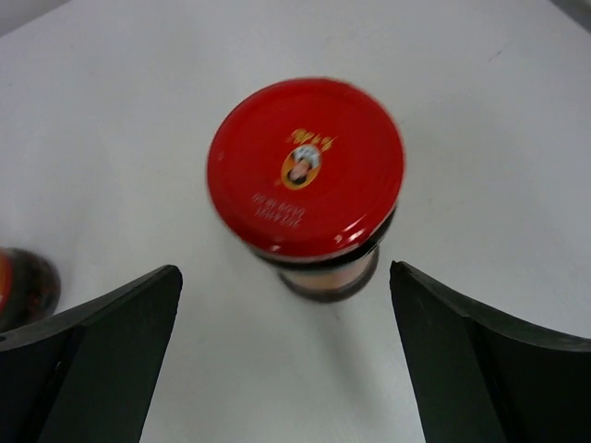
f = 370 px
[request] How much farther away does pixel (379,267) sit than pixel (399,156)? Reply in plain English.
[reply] 12.0 centimeters behind.
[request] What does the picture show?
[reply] Two dark gripper fingers reach toward a container with a shiny red lid on a pale surface, with part of another dark and reddish object at the left edge.
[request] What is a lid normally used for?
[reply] It closes a container to keep its contents in and protected.
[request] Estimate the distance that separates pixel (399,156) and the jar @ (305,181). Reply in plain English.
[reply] They're about 3.1 centimeters apart.
